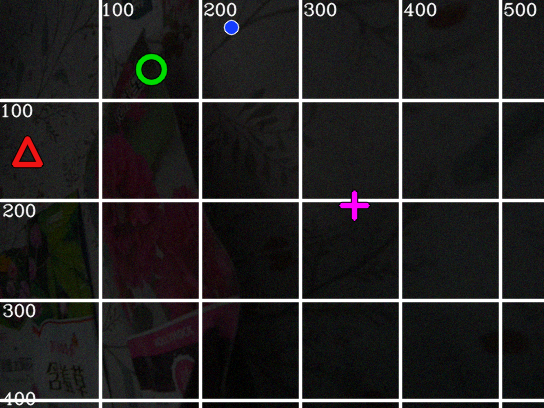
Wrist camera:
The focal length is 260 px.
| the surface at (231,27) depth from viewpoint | 10.5 cm |
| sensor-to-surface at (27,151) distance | 19.6 cm |
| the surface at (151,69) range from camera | 10.3 cm |
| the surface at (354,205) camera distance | 9.0 cm |
